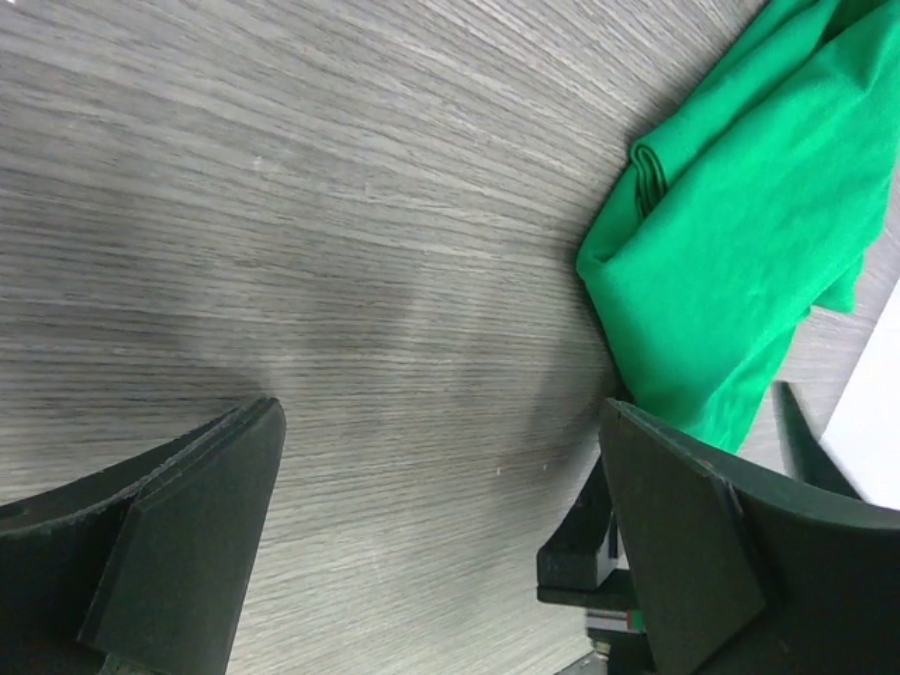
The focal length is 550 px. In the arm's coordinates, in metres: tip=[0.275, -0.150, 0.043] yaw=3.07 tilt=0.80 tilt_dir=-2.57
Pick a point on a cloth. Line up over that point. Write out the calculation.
Cloth: at (738, 221)
Going straight down, the gripper lands at: (374, 366)
Offset right in the image ≈ 0.164 m
Offset up in the image ≈ 0.028 m
Image right, in the arm's axes = (cos(yaw), sin(yaw)) = (cos(3.07), sin(3.07)) = (-0.997, 0.072)
Image up, in the arm's axes = (-sin(yaw), cos(yaw)) = (-0.072, -0.997)
Move = offset right * image right + offset up * image up = 0.164 * (-0.997, 0.072) + 0.028 * (-0.072, -0.997) = (-0.166, -0.016) m
Target = tip + move = (0.275, -0.150) + (-0.166, -0.016) = (0.109, -0.166) m
Distance to move = sqrt((-0.166)^2 + (-0.016)^2) = 0.167 m
Lined up before the move (within 0.02 m)? 0.167 >= 0.02, so no
